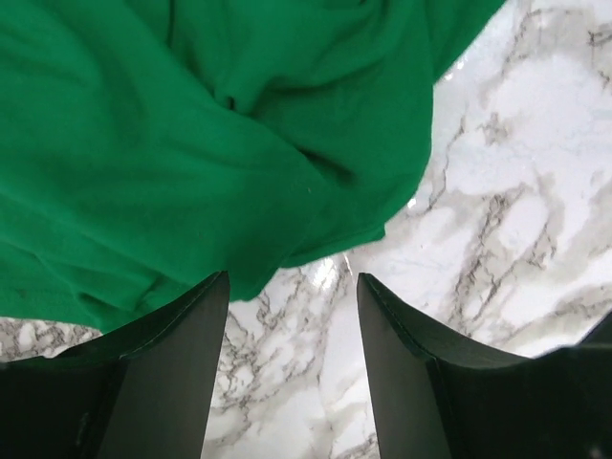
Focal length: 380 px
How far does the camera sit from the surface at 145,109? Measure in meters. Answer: The camera is 0.157 m from the surface at 145,109.
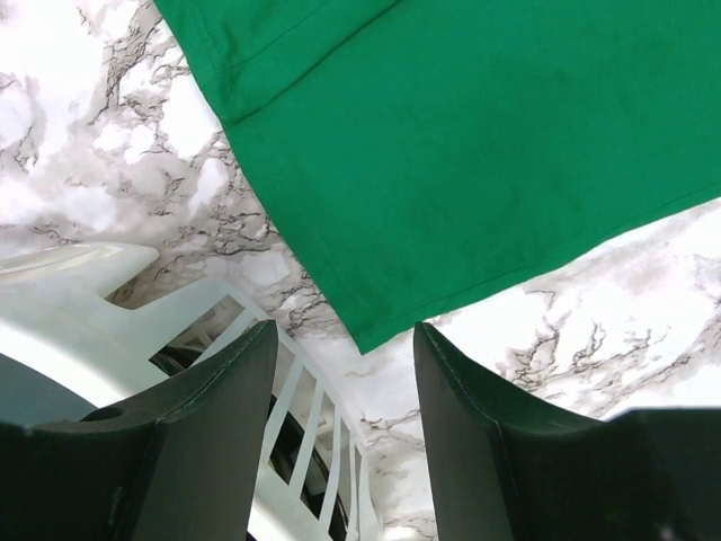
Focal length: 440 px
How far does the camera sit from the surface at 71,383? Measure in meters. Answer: The camera is 0.140 m from the surface at 71,383.
